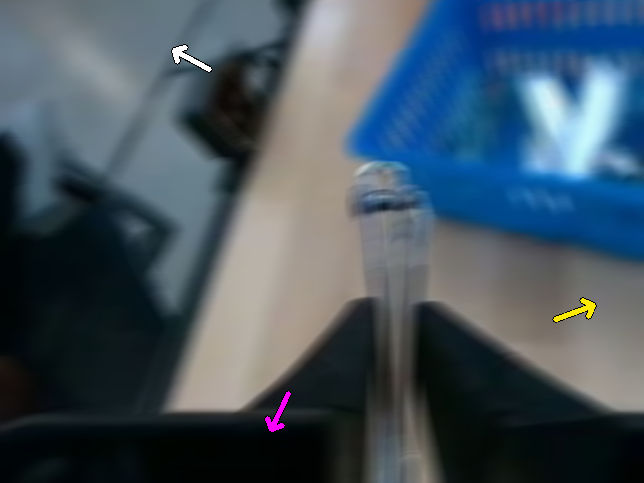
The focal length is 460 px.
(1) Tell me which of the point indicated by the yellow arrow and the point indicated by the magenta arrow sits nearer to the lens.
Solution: point indicated by the magenta arrow
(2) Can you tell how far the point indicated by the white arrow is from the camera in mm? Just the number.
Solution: 2483
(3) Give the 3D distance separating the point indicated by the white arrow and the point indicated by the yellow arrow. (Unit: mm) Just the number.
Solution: 2683
